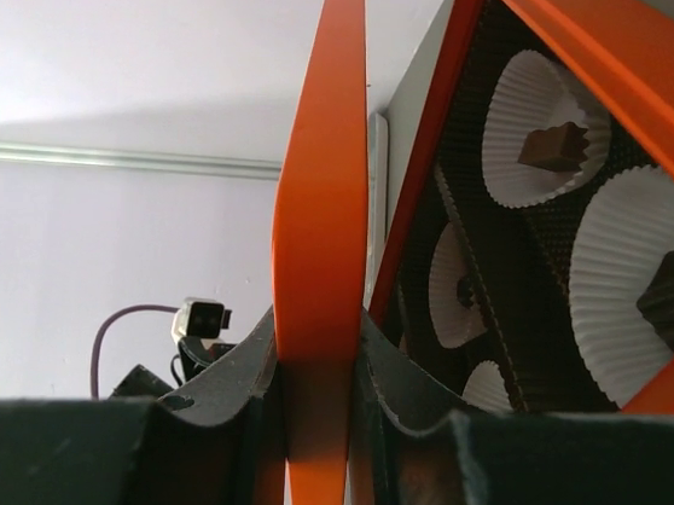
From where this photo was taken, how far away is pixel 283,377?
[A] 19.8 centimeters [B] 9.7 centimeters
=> B
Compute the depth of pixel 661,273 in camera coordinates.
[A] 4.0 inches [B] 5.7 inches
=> B
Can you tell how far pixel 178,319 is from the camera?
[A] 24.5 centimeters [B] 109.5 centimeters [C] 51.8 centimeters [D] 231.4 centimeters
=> C
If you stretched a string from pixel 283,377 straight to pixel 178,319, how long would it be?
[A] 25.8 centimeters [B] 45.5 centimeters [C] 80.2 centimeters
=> B
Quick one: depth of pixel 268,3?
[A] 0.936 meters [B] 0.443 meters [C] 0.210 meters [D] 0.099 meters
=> B
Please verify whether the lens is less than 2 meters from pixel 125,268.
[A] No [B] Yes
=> B
